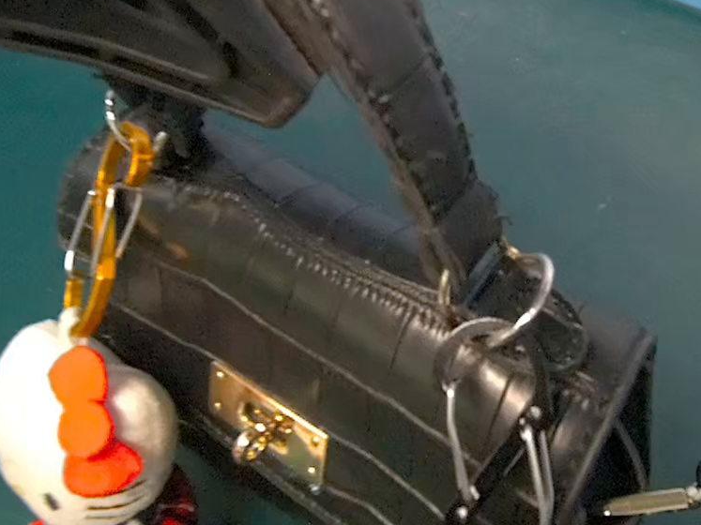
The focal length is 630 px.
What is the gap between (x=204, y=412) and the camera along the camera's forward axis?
0.732 ft

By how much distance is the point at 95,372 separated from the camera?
19.7 cm

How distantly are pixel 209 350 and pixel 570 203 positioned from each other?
24.7 cm

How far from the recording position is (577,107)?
1.438 ft

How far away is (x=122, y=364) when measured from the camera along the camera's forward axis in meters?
0.210

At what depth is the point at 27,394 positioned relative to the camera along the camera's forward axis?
0.657 feet

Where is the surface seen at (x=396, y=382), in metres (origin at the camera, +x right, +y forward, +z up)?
(0.014, 0.168, -0.029)

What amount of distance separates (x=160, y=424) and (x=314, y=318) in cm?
6.1

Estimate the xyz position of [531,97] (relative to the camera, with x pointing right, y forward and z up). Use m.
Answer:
(0.137, 0.451, 0.115)

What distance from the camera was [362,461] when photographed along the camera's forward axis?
0.617 ft

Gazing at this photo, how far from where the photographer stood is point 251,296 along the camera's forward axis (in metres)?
0.192

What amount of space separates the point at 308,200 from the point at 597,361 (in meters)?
0.095

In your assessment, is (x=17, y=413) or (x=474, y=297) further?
(x=17, y=413)

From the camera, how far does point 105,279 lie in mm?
202

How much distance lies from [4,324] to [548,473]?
11.84 inches

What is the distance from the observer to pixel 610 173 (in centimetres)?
38.5

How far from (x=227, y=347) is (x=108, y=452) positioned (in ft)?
0.133

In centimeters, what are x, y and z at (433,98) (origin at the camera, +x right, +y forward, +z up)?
(1.7, 12.0, 3.0)

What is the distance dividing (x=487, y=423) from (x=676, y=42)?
471 millimetres
